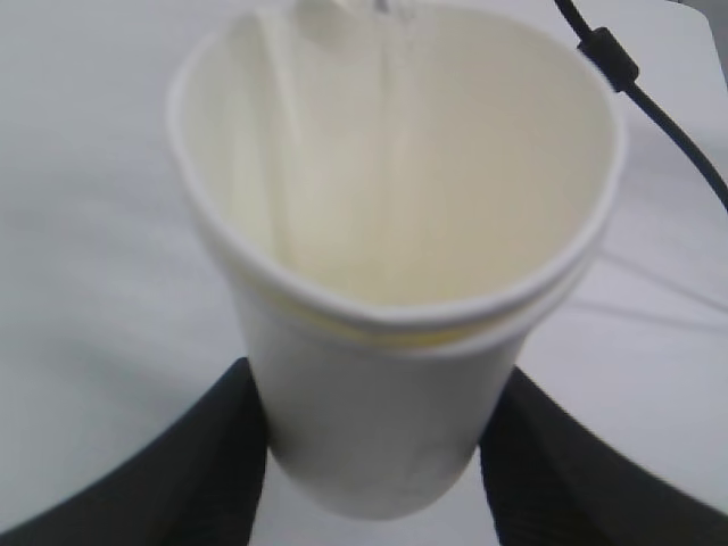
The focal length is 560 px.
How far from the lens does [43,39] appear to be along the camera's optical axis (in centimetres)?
40.7

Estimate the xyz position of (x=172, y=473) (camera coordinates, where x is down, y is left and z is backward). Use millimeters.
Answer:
(30, 26, -77)

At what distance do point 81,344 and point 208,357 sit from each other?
53 millimetres

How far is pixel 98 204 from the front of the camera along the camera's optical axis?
0.969ft

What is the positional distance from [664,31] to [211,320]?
1.521 feet

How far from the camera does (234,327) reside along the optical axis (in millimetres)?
249

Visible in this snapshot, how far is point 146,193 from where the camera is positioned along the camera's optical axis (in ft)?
0.997

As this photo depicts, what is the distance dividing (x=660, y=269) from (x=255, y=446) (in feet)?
0.841

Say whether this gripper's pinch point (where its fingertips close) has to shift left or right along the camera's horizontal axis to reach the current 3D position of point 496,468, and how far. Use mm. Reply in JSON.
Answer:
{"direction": "right", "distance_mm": 23}

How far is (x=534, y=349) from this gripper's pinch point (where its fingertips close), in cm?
15.0

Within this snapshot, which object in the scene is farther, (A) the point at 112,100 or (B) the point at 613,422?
(A) the point at 112,100

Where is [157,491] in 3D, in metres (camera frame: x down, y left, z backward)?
(0.030, 0.026, -0.072)

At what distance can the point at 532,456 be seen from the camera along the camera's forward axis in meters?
0.087

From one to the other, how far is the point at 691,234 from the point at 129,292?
0.970 ft

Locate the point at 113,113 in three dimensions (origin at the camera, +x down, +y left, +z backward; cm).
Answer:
(-8.8, 15.6, -35.2)

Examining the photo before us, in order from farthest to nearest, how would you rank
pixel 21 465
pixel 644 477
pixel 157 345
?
pixel 157 345 → pixel 21 465 → pixel 644 477

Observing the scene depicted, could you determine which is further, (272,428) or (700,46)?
(700,46)

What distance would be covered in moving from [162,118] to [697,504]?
1.144ft

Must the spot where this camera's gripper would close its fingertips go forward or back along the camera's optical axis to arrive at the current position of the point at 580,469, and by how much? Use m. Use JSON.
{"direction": "back", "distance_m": 0.043}

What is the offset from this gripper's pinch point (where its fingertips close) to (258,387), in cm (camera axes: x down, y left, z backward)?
(-0.6, 2.3, 1.2)

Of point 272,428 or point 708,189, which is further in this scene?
point 708,189

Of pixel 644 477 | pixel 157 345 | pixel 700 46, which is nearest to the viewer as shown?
pixel 644 477

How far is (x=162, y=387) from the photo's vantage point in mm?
226

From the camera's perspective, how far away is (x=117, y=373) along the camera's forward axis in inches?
9.00

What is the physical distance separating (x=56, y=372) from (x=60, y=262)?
6.2 centimetres

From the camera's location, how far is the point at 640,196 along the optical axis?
0.333 meters

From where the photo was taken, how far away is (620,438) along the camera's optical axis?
0.737 feet
